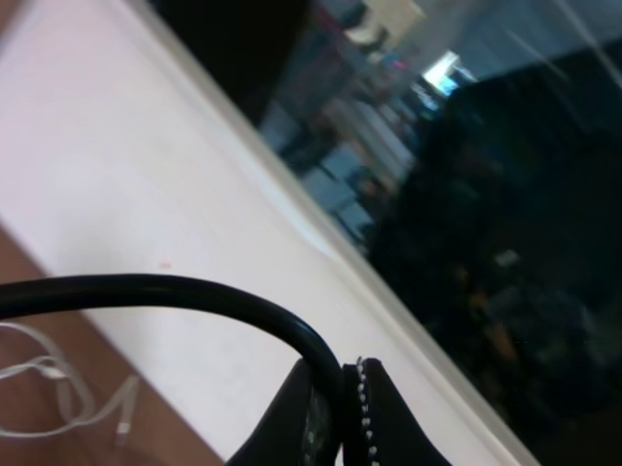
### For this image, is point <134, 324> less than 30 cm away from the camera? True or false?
False.

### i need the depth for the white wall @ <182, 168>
About 56.3 cm.

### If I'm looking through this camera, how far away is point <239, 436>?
The depth is 64.9 cm.

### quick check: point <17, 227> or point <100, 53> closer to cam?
Should be point <100, 53>.

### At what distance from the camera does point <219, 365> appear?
Its depth is about 62.7 cm.

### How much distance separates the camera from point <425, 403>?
Approximately 55.7 cm.

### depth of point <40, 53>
Approximately 57.3 cm.

